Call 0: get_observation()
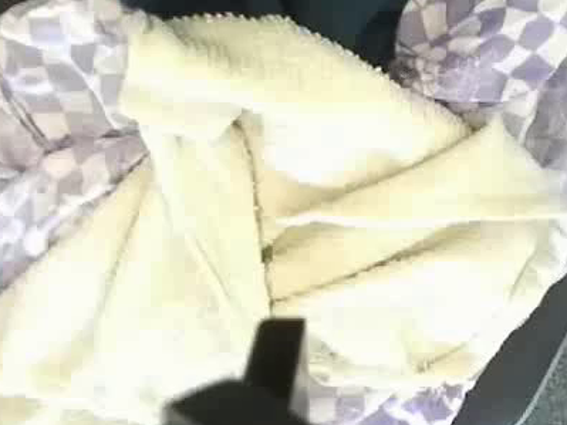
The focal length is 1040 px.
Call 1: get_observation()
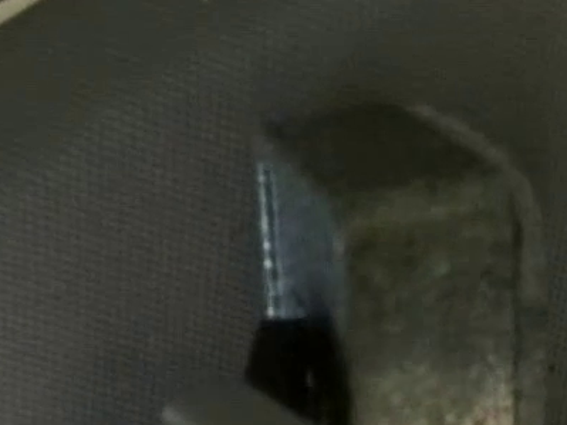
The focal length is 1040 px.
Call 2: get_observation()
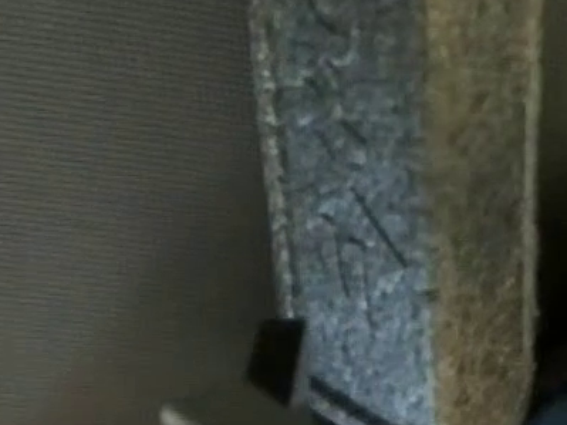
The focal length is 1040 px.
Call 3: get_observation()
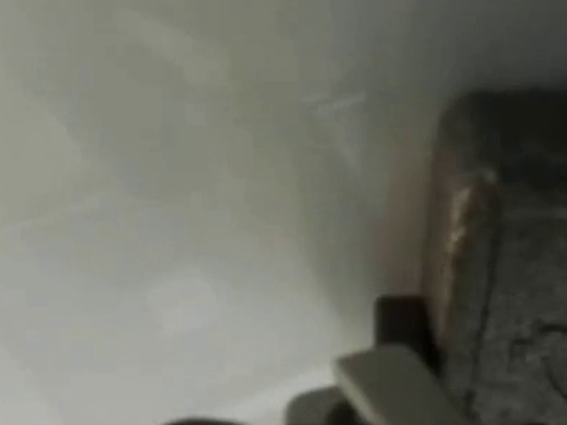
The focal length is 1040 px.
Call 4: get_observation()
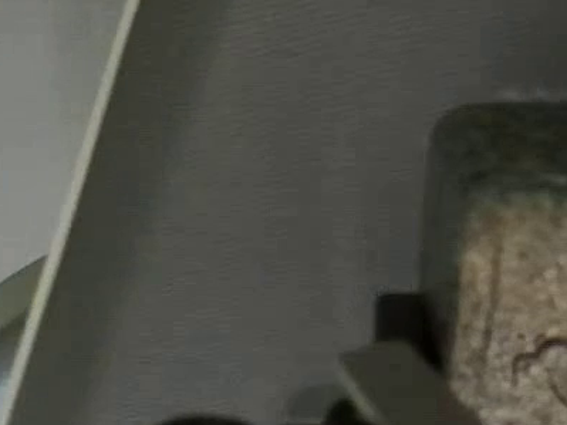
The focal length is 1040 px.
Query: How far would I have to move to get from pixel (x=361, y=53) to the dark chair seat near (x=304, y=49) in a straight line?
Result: 0.013m
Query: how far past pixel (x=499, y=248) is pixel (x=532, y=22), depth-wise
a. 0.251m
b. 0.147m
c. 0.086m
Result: c.
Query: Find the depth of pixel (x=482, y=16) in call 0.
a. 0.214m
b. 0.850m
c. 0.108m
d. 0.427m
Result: d.
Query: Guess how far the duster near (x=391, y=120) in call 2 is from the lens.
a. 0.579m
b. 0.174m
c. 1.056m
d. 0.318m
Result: b.
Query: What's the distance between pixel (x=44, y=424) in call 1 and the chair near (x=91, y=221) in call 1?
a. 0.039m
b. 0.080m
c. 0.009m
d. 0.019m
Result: a.
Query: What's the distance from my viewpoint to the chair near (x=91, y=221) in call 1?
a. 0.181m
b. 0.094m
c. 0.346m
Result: a.
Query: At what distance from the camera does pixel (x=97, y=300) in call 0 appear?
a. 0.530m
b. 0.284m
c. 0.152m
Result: a.
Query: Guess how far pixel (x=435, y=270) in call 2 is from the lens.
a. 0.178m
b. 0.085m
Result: a.
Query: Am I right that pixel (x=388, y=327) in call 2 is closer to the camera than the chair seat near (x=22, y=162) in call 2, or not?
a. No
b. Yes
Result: b.
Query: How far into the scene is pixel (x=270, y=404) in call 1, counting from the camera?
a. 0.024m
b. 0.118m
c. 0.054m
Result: b.
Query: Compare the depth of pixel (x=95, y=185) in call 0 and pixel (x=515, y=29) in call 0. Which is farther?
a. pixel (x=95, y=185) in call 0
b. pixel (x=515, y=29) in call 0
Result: a.
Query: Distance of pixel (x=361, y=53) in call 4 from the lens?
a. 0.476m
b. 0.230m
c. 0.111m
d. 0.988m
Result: b.
